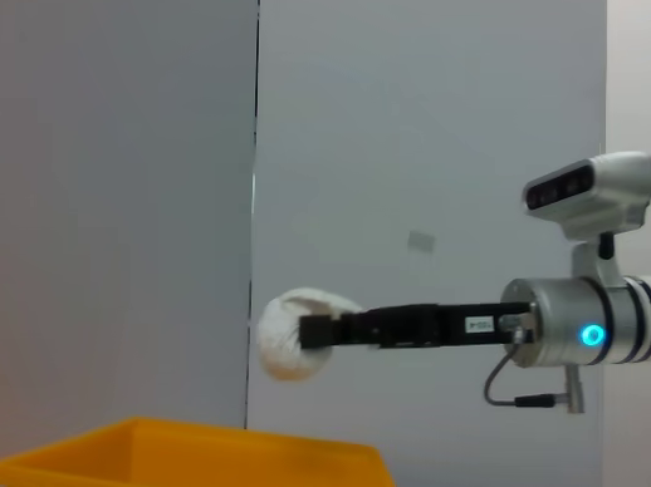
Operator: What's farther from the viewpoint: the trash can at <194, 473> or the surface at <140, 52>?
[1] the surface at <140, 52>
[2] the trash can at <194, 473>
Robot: 1
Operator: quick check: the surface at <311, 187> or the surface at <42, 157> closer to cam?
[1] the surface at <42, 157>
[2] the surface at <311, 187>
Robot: 1
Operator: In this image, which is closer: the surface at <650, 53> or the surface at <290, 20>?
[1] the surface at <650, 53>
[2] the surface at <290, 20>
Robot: 2
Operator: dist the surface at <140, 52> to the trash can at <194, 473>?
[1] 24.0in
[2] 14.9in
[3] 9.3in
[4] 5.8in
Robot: 2
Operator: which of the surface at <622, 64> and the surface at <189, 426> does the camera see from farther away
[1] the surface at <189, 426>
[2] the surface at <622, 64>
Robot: 2
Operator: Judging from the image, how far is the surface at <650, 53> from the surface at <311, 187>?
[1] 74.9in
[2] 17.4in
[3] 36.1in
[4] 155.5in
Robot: 1
